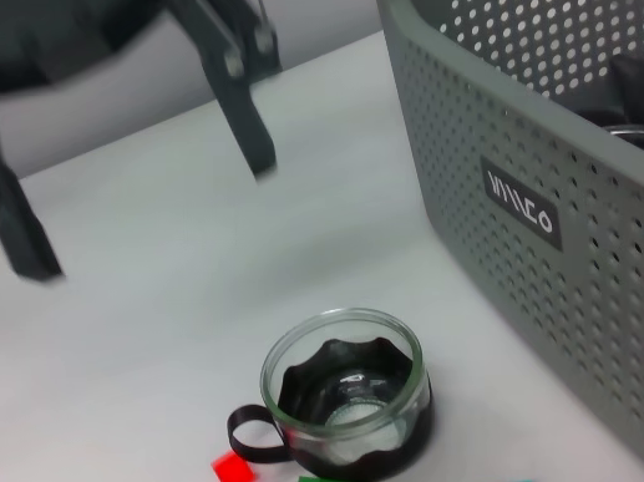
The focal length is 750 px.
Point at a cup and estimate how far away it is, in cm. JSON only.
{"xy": [346, 385], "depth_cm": 37.6}
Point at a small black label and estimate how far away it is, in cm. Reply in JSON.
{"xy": [535, 211], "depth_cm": 29.3}
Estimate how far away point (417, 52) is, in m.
0.342
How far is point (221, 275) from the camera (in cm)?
50.0
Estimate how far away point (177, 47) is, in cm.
73.4
